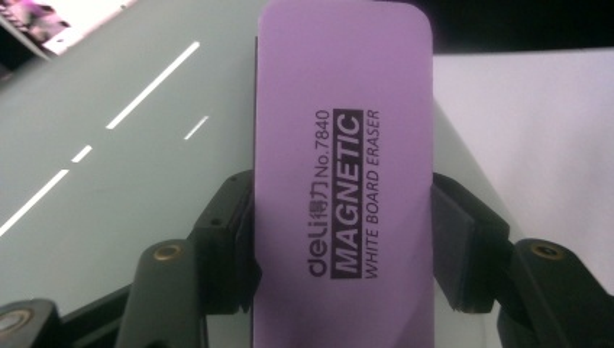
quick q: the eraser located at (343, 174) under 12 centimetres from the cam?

Yes

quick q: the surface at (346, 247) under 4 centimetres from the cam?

No

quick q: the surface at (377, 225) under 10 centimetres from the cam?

Yes

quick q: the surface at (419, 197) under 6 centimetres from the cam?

No

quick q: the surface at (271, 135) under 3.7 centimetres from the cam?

No

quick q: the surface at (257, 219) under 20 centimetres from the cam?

Yes

